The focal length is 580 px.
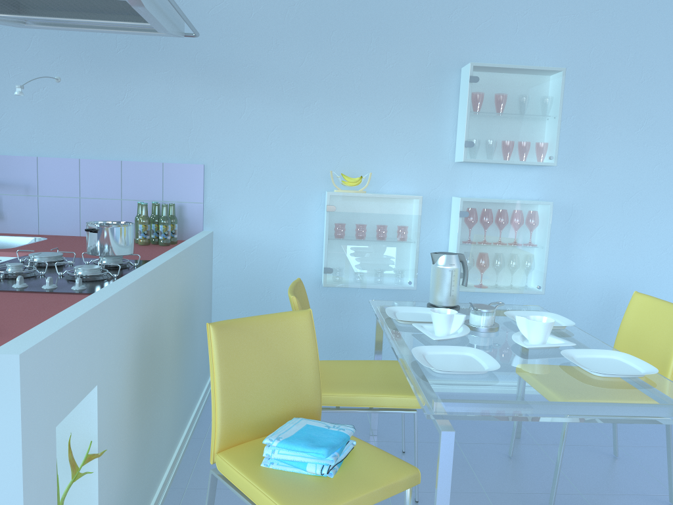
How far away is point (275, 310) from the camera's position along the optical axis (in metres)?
2.94

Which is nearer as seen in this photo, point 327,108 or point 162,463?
point 162,463

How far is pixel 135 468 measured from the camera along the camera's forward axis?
1.62 m

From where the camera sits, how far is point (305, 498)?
131 centimetres

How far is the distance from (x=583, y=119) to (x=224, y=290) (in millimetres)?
1977

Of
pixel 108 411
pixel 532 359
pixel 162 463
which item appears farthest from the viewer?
pixel 162 463

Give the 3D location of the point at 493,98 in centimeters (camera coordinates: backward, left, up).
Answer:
(-270, -73, 71)

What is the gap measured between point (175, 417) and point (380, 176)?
1.47m

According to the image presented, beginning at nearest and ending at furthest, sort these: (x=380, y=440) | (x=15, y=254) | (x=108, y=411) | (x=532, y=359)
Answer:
(x=108, y=411)
(x=532, y=359)
(x=15, y=254)
(x=380, y=440)

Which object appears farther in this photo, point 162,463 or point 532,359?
point 162,463

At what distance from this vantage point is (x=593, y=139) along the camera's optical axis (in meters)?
2.91

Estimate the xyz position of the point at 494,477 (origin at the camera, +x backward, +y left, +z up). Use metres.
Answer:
(-2.20, -0.60, -0.85)

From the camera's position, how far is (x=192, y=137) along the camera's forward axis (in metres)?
2.80

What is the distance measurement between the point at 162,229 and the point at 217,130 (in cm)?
57

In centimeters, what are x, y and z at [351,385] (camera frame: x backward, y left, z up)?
(-203, -5, -46)

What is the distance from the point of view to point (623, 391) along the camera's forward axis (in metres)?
1.49

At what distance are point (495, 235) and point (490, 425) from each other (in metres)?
0.88

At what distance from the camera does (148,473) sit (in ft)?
5.79

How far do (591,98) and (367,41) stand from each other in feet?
3.74

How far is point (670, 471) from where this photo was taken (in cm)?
205

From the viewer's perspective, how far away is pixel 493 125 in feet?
8.91

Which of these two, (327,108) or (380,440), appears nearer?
(380,440)

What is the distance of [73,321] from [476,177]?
7.22ft
